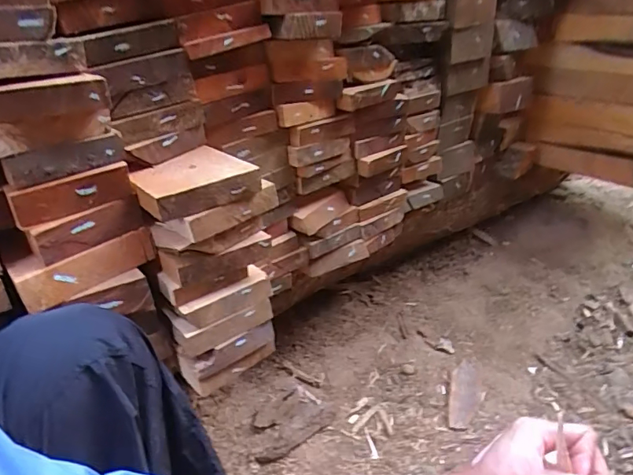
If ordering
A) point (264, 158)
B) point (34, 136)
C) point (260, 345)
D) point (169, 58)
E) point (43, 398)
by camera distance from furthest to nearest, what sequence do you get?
1. point (264, 158)
2. point (260, 345)
3. point (169, 58)
4. point (34, 136)
5. point (43, 398)

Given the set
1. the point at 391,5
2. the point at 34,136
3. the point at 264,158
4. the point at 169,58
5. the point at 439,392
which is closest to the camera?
the point at 34,136

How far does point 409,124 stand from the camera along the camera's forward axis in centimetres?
89.4

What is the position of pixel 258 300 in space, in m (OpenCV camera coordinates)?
(-0.076, 0.082, 0.630)

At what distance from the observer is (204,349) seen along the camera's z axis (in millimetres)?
596

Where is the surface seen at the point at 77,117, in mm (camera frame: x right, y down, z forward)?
(-240, -120, 481)

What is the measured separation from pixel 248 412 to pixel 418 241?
1.918 feet

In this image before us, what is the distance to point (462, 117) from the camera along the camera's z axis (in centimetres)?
104.1

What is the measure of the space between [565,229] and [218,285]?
3.758 ft

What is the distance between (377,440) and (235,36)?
663 millimetres

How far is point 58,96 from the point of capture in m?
0.458

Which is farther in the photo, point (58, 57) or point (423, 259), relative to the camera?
point (423, 259)

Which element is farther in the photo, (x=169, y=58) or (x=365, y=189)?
(x=365, y=189)

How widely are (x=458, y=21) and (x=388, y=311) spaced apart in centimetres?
60.1

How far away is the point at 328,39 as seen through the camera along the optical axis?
0.738 metres

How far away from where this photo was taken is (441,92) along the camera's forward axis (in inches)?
37.63

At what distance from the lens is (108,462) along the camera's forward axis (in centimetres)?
32.2

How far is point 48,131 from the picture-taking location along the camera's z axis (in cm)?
47.0

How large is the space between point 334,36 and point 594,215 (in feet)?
3.293

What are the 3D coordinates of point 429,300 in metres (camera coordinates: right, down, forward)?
(0.262, 0.147, 1.125)

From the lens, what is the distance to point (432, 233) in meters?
1.210

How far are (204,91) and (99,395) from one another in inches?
16.34
